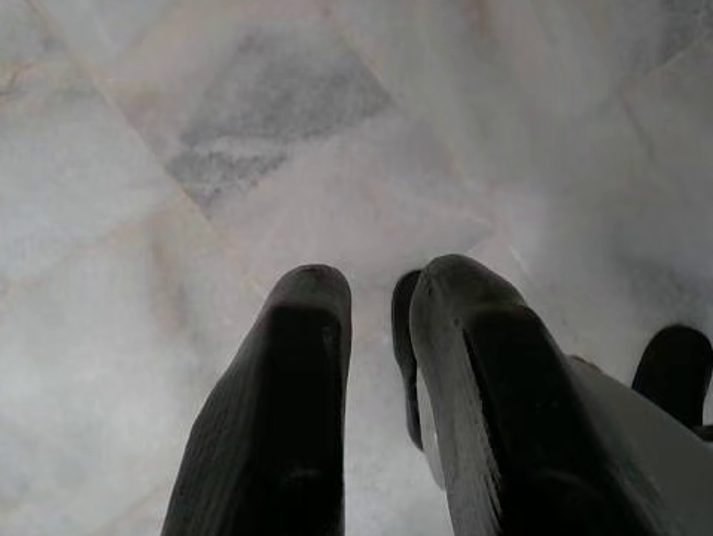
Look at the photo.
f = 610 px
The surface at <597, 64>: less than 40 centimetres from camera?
no

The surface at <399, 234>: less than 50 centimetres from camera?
no

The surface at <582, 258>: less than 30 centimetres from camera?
no

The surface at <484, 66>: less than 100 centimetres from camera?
yes

